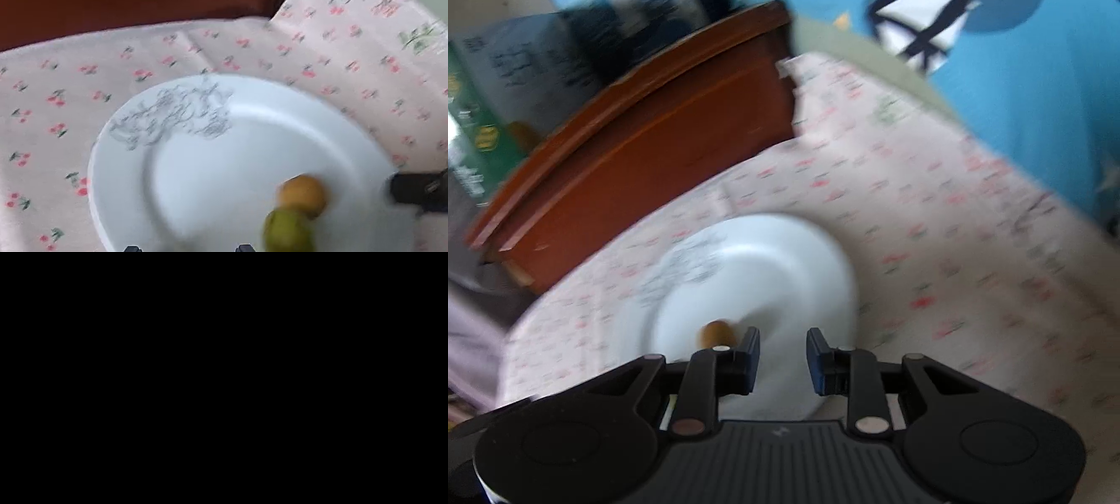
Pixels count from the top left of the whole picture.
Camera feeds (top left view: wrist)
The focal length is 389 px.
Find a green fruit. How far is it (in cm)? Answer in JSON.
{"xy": [288, 238], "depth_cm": 19.1}
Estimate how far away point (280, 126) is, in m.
0.28
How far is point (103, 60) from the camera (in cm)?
30.5
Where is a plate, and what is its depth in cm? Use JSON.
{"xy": [243, 135], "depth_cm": 26.4}
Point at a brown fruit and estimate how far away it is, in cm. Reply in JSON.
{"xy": [304, 195], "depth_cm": 21.4}
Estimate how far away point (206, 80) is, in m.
0.28
